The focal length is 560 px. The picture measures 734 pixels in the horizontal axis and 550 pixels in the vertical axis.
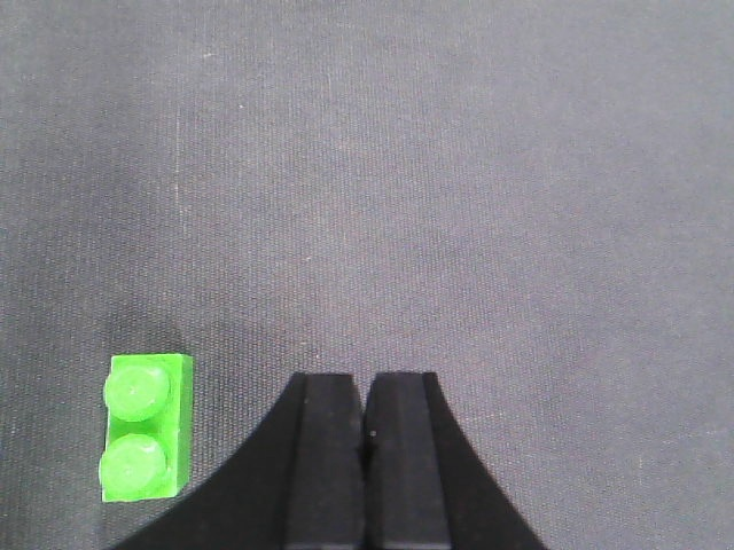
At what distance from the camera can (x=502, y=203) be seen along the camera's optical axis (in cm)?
33.8

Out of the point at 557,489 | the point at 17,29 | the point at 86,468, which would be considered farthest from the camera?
the point at 17,29

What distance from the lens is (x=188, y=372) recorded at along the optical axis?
28.1 cm

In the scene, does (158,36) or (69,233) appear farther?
(158,36)

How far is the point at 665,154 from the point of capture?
360mm

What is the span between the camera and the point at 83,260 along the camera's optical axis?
11.82 inches

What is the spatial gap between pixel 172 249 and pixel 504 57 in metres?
0.236

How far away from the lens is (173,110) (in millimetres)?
325

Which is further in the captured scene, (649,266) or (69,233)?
(649,266)

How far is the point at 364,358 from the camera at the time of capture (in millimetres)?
305

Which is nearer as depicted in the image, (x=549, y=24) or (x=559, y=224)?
(x=559, y=224)

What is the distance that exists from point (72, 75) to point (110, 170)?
0.063 m

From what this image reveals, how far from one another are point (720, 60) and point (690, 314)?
0.180 meters

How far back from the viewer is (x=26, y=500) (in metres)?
0.270

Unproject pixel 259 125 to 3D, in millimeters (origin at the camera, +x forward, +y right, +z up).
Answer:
(329, -54, 72)

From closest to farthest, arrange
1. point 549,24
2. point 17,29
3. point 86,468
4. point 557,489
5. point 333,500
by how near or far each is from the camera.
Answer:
point 333,500
point 86,468
point 557,489
point 17,29
point 549,24

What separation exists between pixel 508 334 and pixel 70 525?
24.0cm

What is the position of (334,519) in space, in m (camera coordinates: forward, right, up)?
(0.073, -0.002, -0.035)

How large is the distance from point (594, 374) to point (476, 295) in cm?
7.8

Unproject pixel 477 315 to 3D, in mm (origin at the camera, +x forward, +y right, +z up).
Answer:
(319, 70, -37)

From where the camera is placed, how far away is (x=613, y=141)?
358 millimetres

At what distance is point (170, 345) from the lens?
0.295 meters

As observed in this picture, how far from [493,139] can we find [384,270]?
10.9 cm
